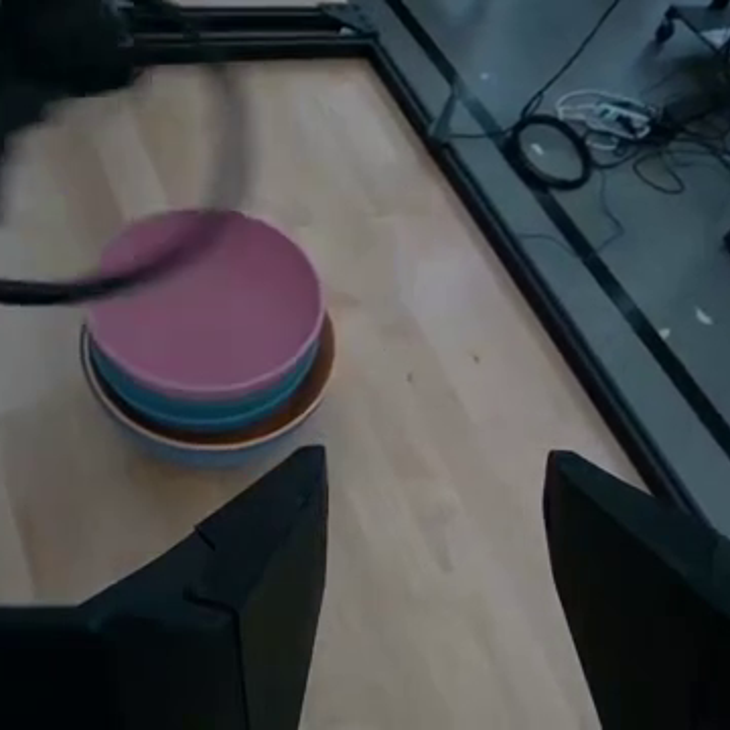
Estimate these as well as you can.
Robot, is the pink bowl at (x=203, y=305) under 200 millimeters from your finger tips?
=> Nope
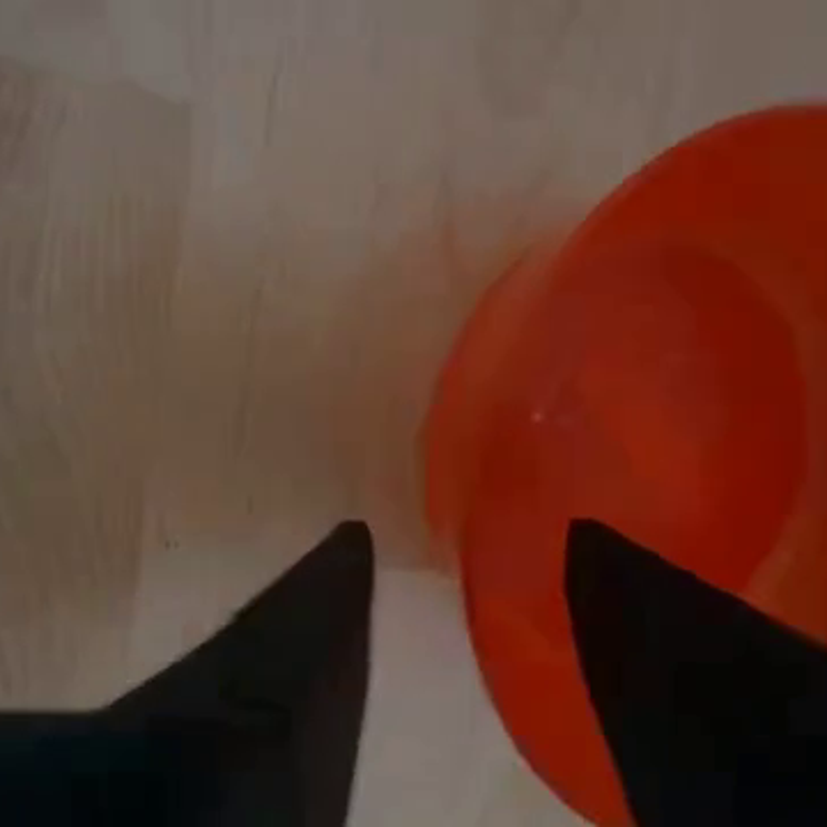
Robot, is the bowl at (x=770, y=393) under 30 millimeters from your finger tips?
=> Nope
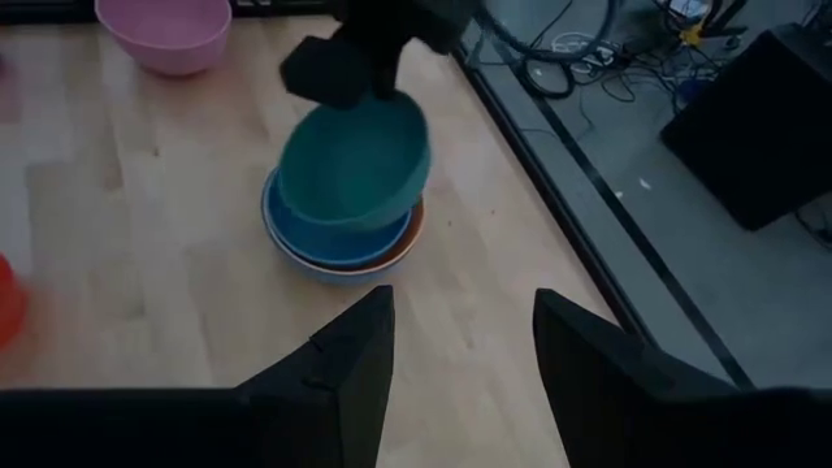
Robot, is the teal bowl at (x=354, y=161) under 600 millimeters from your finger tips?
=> Yep
